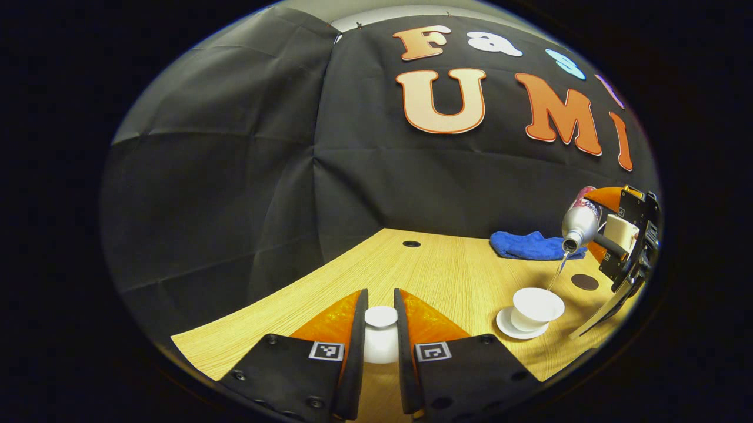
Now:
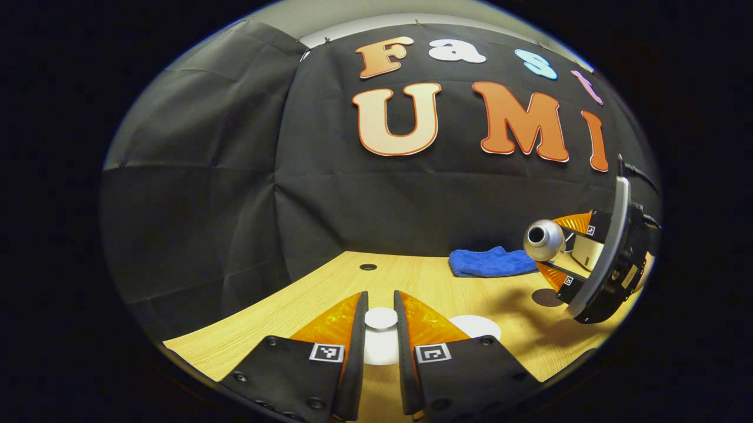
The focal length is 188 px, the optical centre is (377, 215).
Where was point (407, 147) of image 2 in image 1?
[454, 126]
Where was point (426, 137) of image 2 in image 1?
[474, 117]
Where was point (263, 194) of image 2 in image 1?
[301, 166]
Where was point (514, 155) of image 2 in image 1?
[555, 143]
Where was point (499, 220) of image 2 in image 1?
[538, 205]
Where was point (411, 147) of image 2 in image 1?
[459, 126]
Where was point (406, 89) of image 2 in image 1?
[451, 72]
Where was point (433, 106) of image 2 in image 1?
[480, 90]
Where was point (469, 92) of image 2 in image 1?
[512, 81]
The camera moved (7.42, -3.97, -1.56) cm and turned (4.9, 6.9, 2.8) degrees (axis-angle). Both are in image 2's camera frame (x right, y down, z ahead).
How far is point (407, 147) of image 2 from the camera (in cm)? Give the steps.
In image 1: (454, 126)
Lens distortion: too large to triangulate
Depth ~ 60.3 cm
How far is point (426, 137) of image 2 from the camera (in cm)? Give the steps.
In image 1: (474, 117)
Lens distortion: too large to triangulate
Depth ~ 57.2 cm
